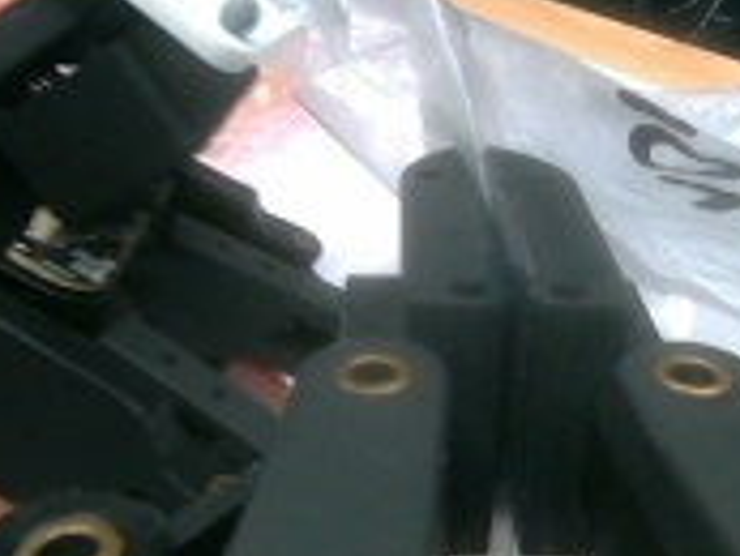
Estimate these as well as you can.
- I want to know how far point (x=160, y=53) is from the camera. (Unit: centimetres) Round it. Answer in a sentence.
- The z-distance from the camera to point (x=160, y=53) is 14 cm.
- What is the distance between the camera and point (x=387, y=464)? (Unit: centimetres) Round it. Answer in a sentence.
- From where the picture was taken, point (x=387, y=464) is about 6 cm away.
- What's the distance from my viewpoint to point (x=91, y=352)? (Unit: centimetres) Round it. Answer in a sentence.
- Along the camera's viewing axis, point (x=91, y=352) is 15 cm out.
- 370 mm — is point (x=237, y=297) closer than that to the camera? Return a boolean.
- True
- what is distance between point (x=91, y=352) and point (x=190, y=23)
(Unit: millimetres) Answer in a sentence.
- Point (x=91, y=352) and point (x=190, y=23) are 54 mm apart.
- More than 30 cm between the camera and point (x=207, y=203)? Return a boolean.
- False
